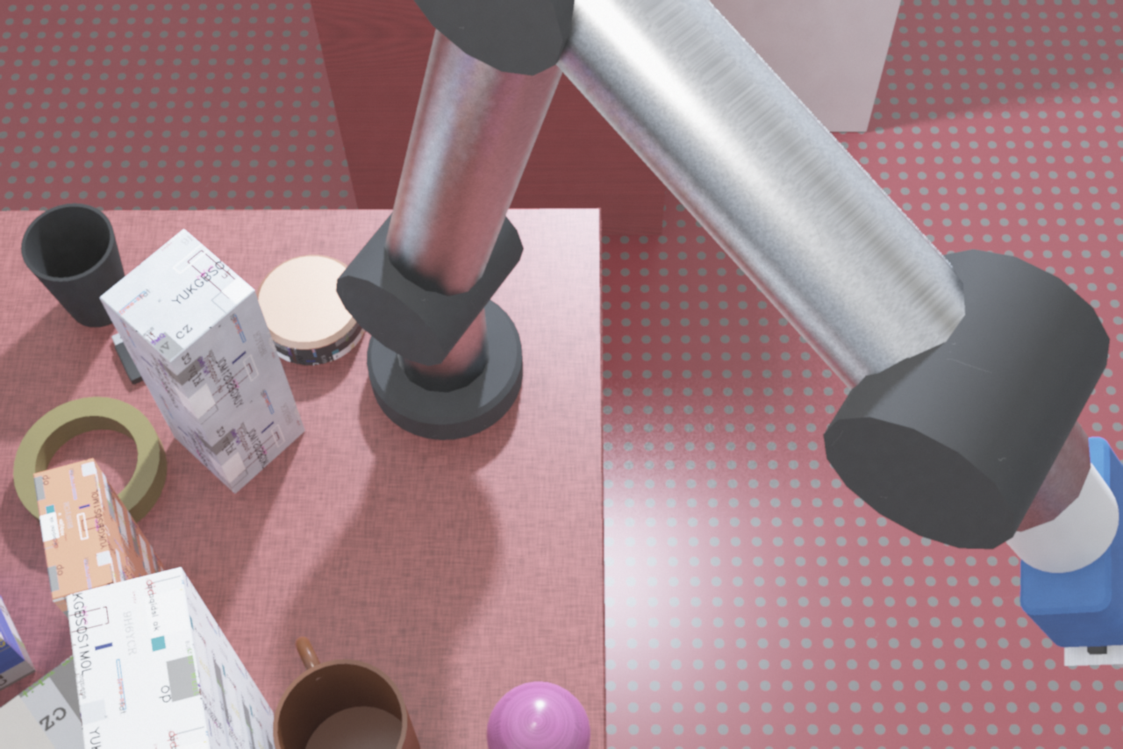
Prompt: Depth of the can at (307, 310) from the viewer in m? Round it. Just the number.
Response: 1.2

Prompt: Along the viewing direction, how far away is the cup at (73, 253) in m? Round it. Just the number.
Response: 1.2

Prompt: What is the depth value of pixel (82, 218) in m? Round it. Just the number.
Response: 1.2

Prompt: Need the farther of the box at (206, 359) and pixel (154, 422) from the camera.
Response: pixel (154, 422)

Prompt: Answer this for the image: the mug at (341, 708) closer to the camera than pixel (826, 624)? Return a boolean.
Response: True

